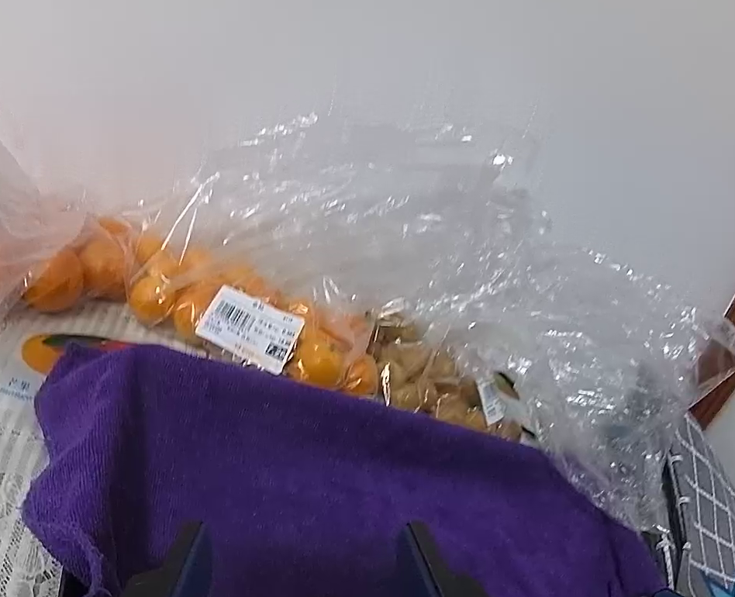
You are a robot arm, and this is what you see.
Q: What's nearer the camera in this picture, the spot at column 532, row 57 or the spot at column 489, row 412?
A: the spot at column 489, row 412
Q: Could you estimate how far the spot at column 188, row 255 is from the camera? A rough figure will do.
A: ~11in
Q: Could you estimate how far the spot at column 413, row 166 is from the camera? A rough figure will do.
A: ~12in
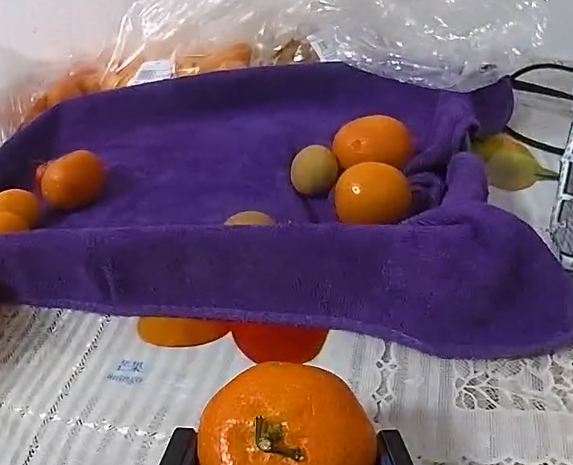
Q: What's nearer the camera in this picture, the spot at column 26, row 163 or the spot at column 449, row 211?
A: the spot at column 449, row 211
Q: Could you estimate how far the spot at column 153, row 205 is from the camera? A rough figure will do.
A: ~11in
Q: Could you estimate how far the spot at column 519, row 341 is from the camera? A rough figure will do.
A: ~6in
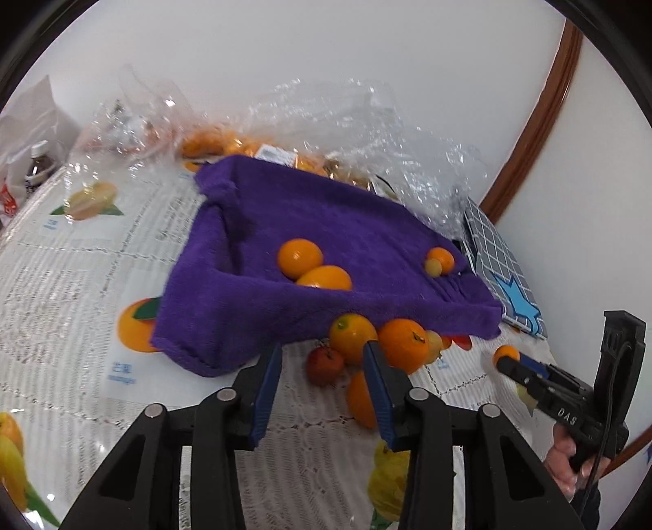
Q: What's nearer the camera in this picture, the spot at column 274, row 134 or the spot at column 514, row 277?
A: the spot at column 274, row 134
Q: Could you estimate how far the spot at column 133, row 136 is from the camera? A rough figure will do.
A: ~7in
Q: Could you estimate how far the spot at column 320, row 91 is from the camera? A rough figure will do.
A: ~12in
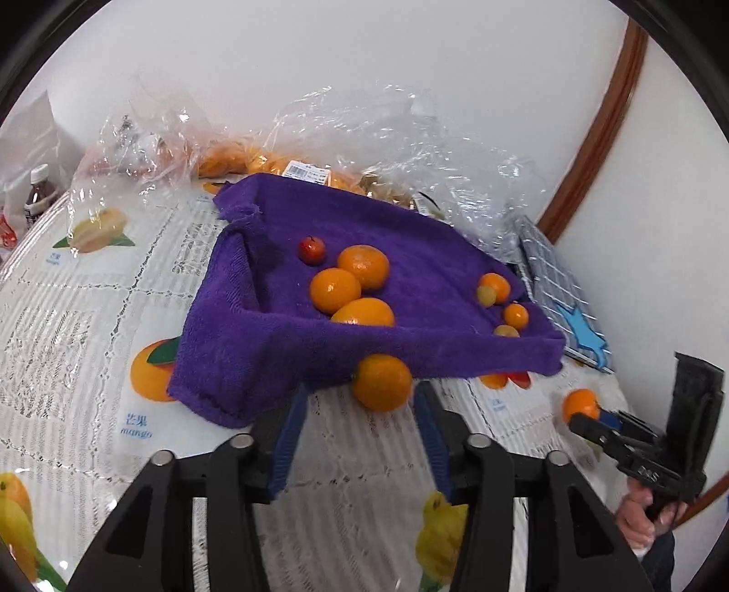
Q: Could you estimate how far the spot at column 172, row 423 is from the camera? A rough figure will do.
A: ~4in
Q: Could you estimate how far the spot at column 296, row 498 is from the camera? A rough figure will do.
A: ~4in
